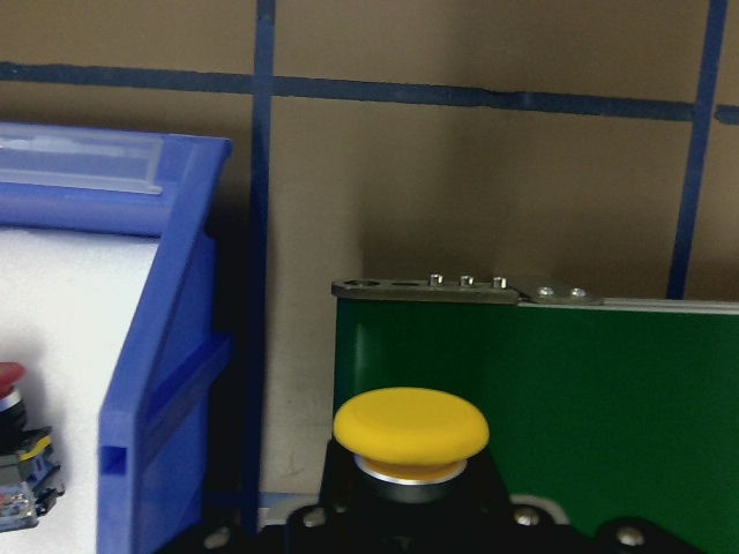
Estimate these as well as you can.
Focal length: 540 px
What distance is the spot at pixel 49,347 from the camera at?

Around 275 mm.

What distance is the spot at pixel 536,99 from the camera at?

Around 289 mm.

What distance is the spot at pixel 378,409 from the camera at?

Around 149 mm.

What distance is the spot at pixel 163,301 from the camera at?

Around 193 mm.

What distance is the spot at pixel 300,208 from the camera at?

Around 296 mm.

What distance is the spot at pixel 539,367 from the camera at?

Around 241 mm.

